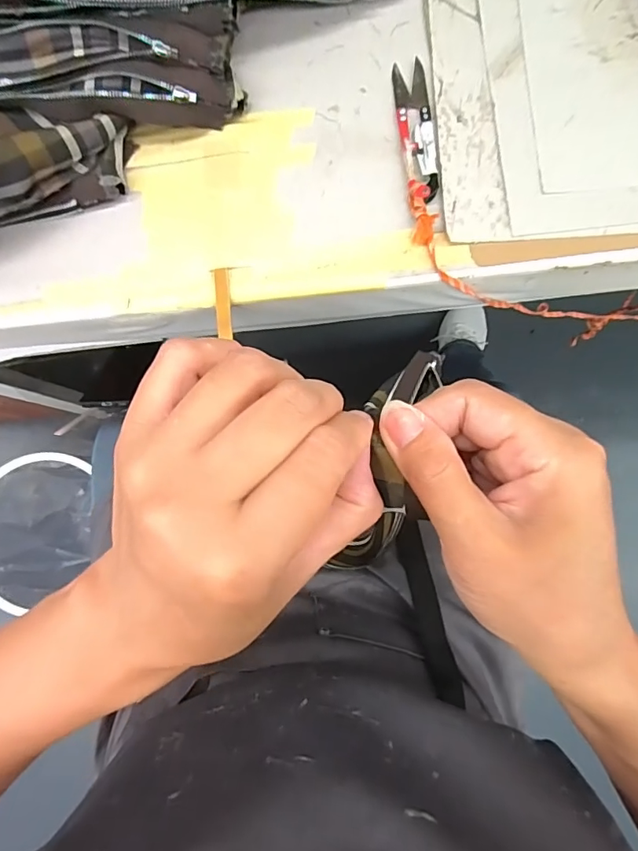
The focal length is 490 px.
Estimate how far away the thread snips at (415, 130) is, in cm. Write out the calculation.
Opposite edges: (414, 59), (437, 192)
Physical span ≈ 9.2 cm
Span in pixels = √((437 - 414)² + (192 - 59)²) = 135 px
Distance = focal length × physical span / span in pixels = 490 × 9.2 / 135 = 33.4 cm
